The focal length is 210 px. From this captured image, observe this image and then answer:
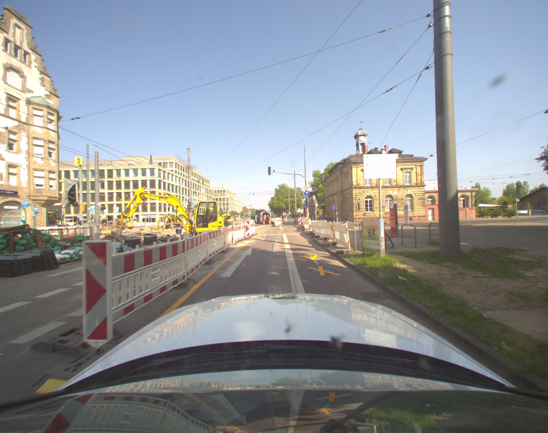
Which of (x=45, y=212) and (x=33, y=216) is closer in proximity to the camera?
(x=33, y=216)

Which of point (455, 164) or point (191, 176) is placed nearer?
point (455, 164)

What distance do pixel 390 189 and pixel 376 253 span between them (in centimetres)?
3232

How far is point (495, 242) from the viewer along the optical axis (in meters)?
7.95

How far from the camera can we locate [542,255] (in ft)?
18.6

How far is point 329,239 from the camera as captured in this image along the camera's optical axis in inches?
467

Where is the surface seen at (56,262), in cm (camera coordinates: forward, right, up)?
(633, -682, -143)

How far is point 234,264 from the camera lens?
6.53 metres

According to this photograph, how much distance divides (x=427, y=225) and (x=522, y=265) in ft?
64.1

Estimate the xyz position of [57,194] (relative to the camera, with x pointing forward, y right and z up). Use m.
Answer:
(25.15, -27.08, 2.50)

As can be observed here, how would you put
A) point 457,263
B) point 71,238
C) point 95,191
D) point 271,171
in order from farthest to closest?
point 95,191 → point 271,171 → point 71,238 → point 457,263

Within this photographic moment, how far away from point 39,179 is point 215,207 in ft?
86.8

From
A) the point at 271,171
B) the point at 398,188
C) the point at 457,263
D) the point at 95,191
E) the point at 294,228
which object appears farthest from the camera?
the point at 95,191

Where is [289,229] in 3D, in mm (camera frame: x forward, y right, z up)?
(23563, 1301, -1553)

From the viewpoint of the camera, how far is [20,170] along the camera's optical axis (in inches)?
885

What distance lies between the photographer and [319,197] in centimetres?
7201

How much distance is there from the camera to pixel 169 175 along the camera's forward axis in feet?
244

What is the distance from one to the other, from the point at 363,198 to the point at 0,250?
36274 mm

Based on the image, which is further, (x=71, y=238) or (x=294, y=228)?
(x=294, y=228)

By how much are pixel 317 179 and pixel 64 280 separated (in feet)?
242

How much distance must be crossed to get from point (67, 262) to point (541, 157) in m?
29.9

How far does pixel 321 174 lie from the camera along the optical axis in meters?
77.0

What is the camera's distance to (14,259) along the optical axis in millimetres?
5519
